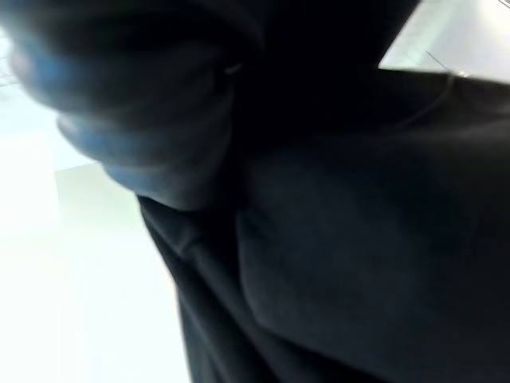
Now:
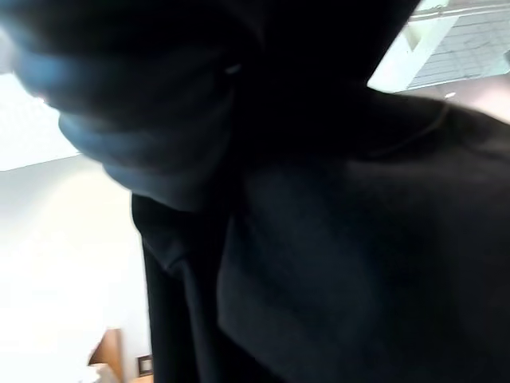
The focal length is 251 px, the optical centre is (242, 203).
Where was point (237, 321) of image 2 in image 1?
moved
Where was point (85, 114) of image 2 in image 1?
on the gripper
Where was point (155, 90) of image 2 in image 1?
on the gripper
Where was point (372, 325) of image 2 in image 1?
on the gripper
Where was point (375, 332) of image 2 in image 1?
on the gripper
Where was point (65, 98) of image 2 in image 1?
on the gripper
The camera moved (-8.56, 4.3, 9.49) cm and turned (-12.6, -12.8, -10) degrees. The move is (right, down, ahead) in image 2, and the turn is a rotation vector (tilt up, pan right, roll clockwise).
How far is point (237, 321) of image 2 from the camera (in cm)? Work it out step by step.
Match in image 1: it moved, so can't triangulate
Estimated depth ≈ 8.0 cm
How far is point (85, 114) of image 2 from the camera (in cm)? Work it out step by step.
Match in image 1: it moves with the camera, so can't triangulate
Estimated depth ≈ 6.5 cm
